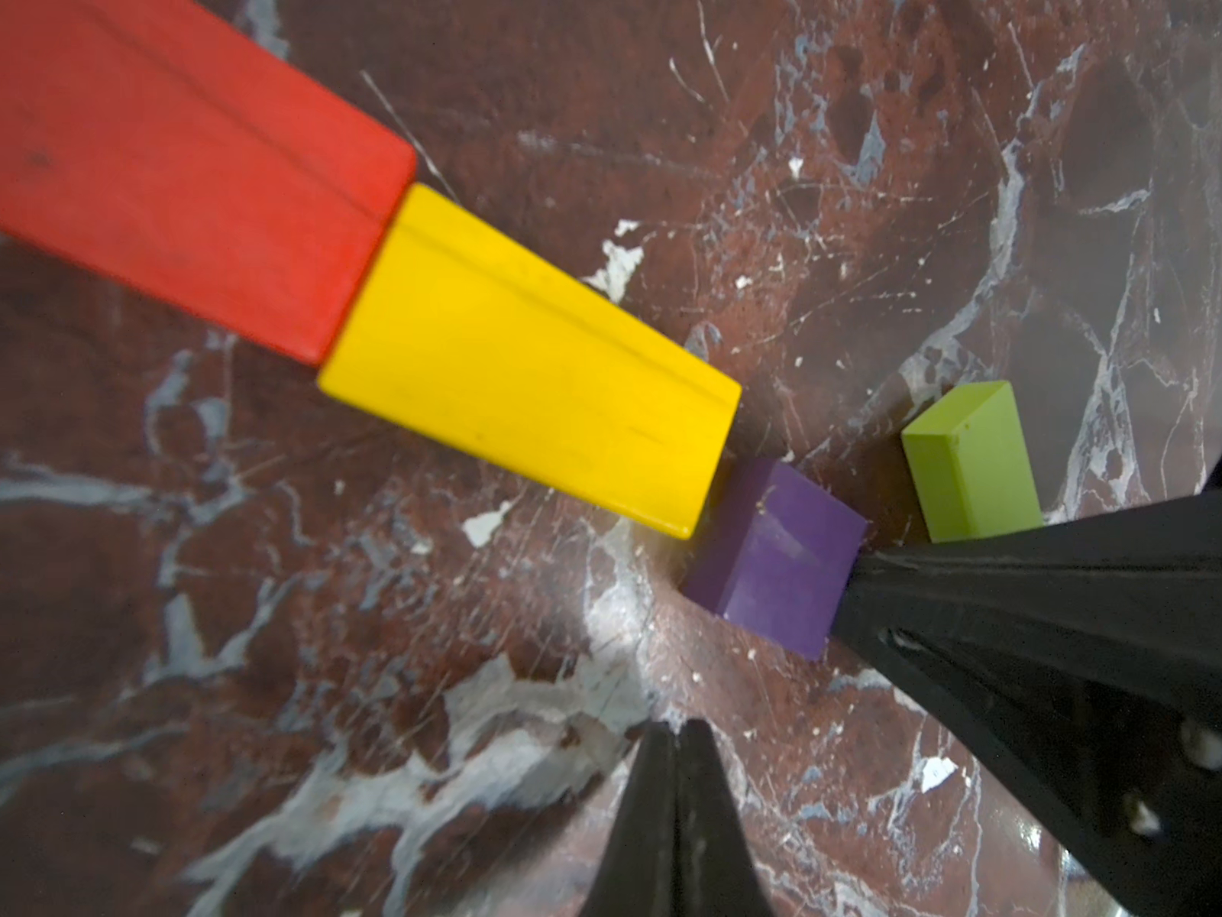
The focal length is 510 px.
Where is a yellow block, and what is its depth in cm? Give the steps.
Pixel: (480, 351)
Opposite edges: (364, 284), (719, 455)
Size in the image = √((719 - 364)² + (455 - 284)²) = 394 px
Physical size ≈ 5.8 cm
Distance = focal length · physical size / size in the image = 510 · 5.8 / 394 = 7.5 cm
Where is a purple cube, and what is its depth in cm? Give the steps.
Pixel: (776, 558)
Opposite edges: (747, 629), (812, 483)
Size in the image = √((812 - 747)² + (629 - 483)²) = 160 px
Physical size ≈ 3.0 cm
Distance = focal length · physical size / size in the image = 510 · 3.0 / 160 = 9.6 cm
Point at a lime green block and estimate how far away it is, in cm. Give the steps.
Pixel: (964, 437)
Opposite edges: (912, 476), (1025, 449)
Size in the image = √((1025 - 912)² + (476 - 449)²) = 116 px
Physical size ≈ 3.2 cm
Distance = focal length · physical size / size in the image = 510 · 3.2 / 116 = 14.1 cm
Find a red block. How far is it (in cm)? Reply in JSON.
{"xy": [144, 147], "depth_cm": 5.5}
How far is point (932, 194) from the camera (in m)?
0.141
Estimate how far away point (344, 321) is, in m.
0.065
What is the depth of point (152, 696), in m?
0.068
